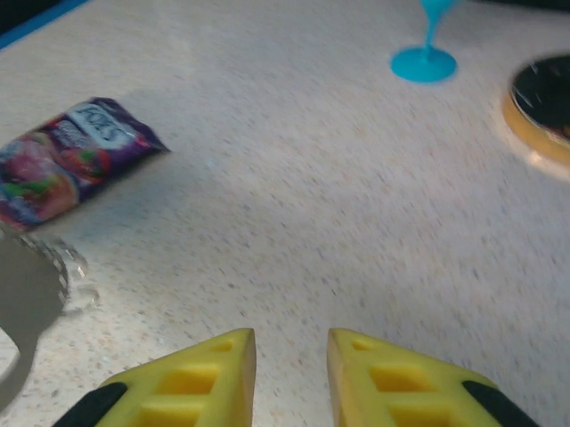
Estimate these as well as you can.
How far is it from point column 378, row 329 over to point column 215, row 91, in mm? 324 mm
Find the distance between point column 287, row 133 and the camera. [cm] 36.0 cm
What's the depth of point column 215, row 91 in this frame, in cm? 41.6 cm
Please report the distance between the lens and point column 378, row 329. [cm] 23.8 cm
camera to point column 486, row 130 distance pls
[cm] 33.5 cm
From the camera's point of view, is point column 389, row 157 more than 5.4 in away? Yes
